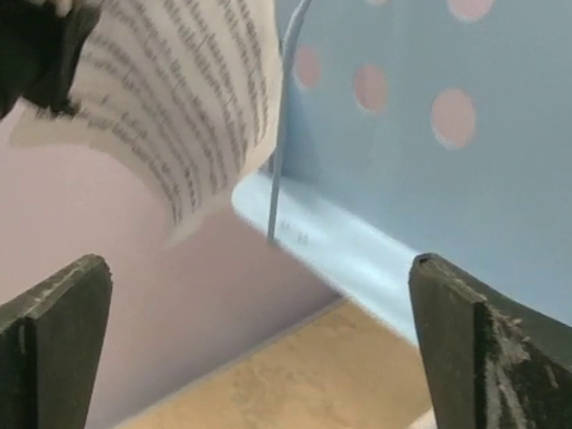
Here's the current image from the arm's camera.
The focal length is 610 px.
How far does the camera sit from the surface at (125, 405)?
Its depth is about 0.826 m.
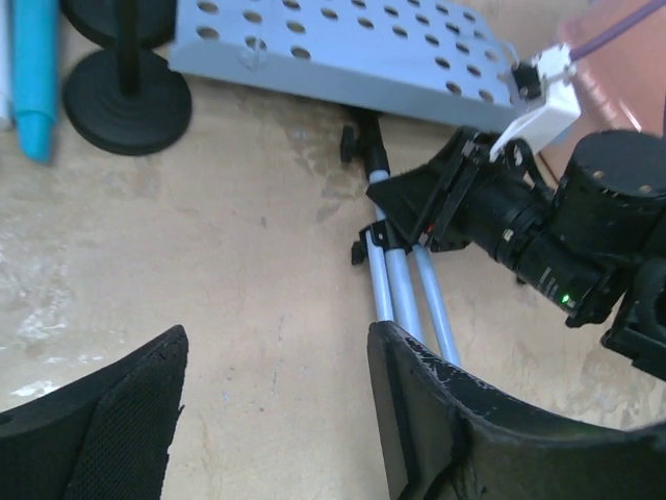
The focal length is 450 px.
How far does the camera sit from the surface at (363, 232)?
Its depth is about 0.403 m.
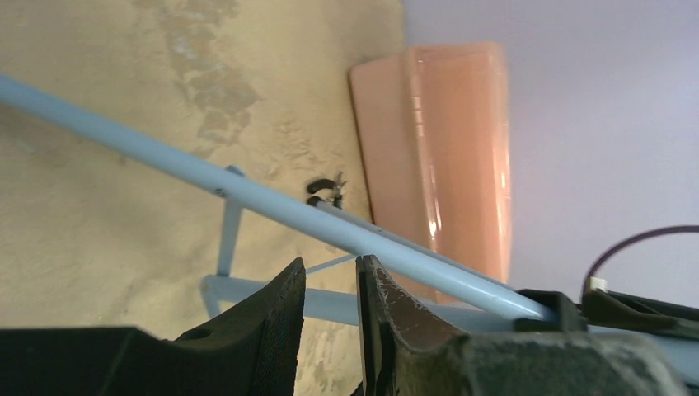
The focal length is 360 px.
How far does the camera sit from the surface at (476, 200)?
Its depth is about 0.521 m.
